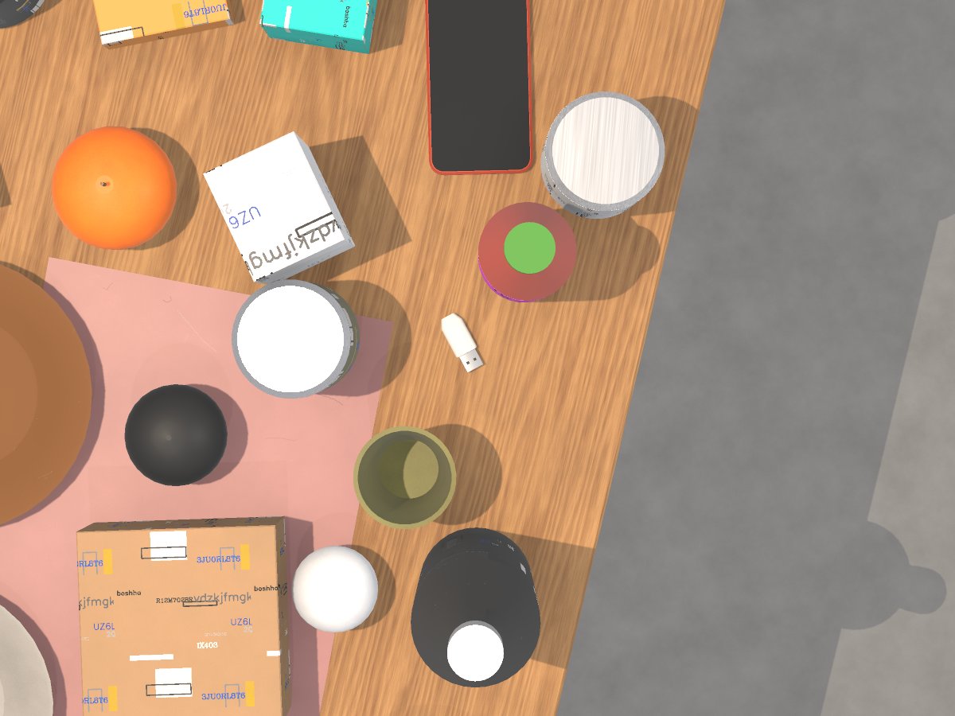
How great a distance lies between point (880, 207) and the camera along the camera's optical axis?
233.1 centimetres

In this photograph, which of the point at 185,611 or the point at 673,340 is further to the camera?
the point at 673,340

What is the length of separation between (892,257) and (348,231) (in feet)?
3.46

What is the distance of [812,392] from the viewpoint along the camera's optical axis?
2334 millimetres

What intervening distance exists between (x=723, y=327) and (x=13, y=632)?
1102 mm

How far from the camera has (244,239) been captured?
1.31m

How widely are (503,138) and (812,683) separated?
43.35 inches

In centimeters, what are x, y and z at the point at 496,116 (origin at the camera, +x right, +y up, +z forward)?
(1.3, 16.1, 142.4)

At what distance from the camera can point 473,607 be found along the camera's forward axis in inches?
47.20

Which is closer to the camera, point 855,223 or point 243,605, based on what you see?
point 243,605

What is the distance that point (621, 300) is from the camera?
143.4 centimetres

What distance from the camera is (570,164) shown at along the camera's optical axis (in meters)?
1.32

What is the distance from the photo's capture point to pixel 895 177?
2331 mm

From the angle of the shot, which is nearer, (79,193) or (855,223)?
(79,193)

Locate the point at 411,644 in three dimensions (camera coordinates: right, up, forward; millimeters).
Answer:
(-44, -192, 1438)

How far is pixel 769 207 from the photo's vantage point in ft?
7.65

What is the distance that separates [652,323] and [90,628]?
107.9cm
